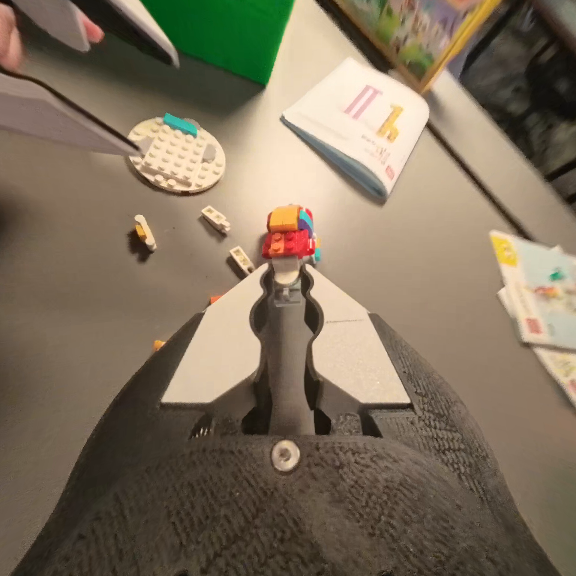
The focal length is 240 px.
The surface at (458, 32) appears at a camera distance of 11 inches.
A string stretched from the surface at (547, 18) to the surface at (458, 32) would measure 77 inches.
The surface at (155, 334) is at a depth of 5 inches.
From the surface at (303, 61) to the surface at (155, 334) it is 13 inches.
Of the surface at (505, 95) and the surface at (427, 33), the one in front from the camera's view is the surface at (427, 33).
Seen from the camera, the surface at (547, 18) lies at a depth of 52 inches.
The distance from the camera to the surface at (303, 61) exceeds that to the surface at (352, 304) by 7 inches.
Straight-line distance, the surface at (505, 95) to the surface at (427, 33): 131 inches.
